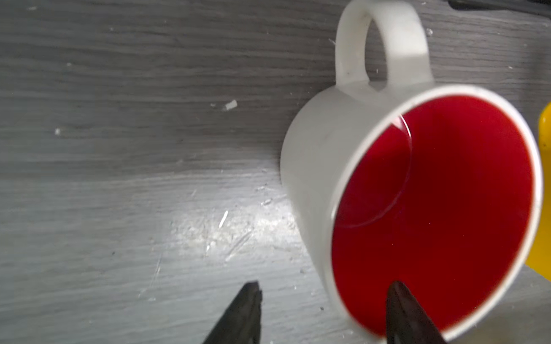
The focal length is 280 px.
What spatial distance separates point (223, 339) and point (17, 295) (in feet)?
0.44

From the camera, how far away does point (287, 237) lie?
170 mm

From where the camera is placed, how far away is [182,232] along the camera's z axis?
16.0cm

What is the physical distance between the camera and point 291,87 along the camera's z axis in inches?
5.70

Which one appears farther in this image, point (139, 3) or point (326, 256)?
point (139, 3)

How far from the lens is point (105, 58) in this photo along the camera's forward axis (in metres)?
0.13

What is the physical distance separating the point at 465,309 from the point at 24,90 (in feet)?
0.63

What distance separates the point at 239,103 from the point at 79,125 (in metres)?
0.07

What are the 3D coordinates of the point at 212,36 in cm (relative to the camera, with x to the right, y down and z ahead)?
(-2.9, -6.0, 13.3)

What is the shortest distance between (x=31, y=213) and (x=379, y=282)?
15.5 cm

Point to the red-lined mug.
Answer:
(423, 212)

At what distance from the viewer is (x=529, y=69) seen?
16.1 cm

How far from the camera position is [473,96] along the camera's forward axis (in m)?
0.08

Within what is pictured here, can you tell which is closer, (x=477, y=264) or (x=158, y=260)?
(x=477, y=264)

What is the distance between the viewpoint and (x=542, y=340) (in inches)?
9.55

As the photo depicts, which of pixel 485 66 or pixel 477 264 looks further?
pixel 485 66

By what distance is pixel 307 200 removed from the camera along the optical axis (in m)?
0.09

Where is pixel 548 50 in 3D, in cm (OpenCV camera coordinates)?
(18.7, -7.7, 15.9)
